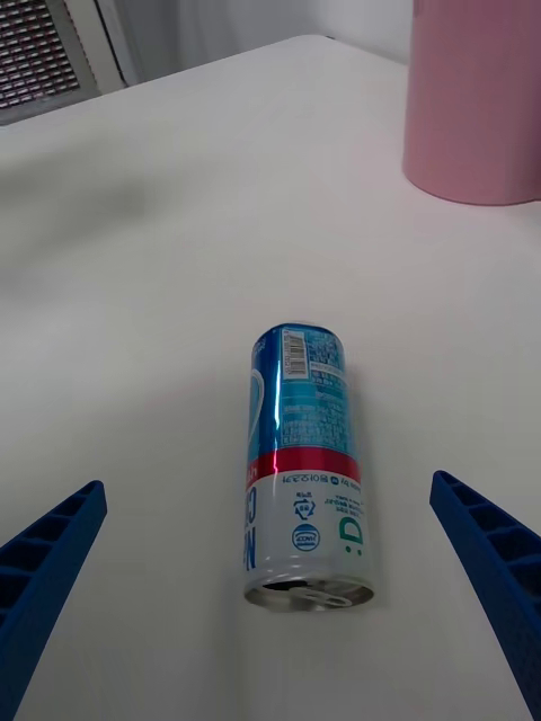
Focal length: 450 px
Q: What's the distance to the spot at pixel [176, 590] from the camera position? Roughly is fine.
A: 21 cm.
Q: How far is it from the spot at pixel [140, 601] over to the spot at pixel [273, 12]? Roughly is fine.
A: 107 cm.
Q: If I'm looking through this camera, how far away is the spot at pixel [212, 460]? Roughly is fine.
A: 25 cm.
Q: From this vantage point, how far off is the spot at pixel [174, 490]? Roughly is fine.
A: 24 cm.
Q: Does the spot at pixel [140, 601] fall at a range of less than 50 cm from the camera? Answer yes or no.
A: Yes.
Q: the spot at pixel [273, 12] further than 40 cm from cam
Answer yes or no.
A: Yes.
